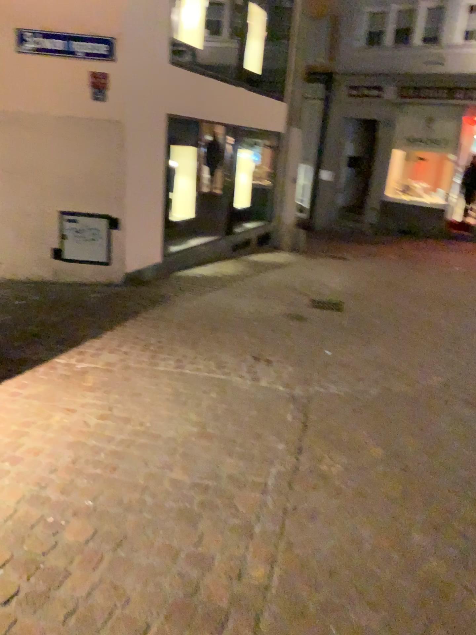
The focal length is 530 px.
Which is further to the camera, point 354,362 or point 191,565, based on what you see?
point 354,362

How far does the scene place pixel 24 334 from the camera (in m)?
4.05

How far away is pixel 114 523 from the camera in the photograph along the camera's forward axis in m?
1.96

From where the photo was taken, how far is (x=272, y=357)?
4070 millimetres

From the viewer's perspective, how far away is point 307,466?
2.52 m

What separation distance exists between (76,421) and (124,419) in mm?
241

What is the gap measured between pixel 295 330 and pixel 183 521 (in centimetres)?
299

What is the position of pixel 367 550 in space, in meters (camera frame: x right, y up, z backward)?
(0.48, -0.88, -1.94)

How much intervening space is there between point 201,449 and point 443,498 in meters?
1.12

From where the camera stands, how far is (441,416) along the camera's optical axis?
10.3 feet

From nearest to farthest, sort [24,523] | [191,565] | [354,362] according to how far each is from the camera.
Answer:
[191,565] < [24,523] < [354,362]

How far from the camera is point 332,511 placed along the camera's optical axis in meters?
2.18

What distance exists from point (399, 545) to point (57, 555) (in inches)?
48.5

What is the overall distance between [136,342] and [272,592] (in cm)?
263

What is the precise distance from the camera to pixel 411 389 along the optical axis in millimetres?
3590

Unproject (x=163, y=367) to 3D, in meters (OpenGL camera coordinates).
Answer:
(-0.51, -0.39, -3.64)

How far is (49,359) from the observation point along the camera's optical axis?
3.61m

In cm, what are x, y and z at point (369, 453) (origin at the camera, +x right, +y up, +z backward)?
(67, -73, -267)

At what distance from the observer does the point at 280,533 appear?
2018 mm

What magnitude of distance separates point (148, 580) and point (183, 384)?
1716 mm

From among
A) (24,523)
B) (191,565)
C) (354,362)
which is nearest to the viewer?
(191,565)

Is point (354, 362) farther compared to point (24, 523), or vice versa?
point (354, 362)
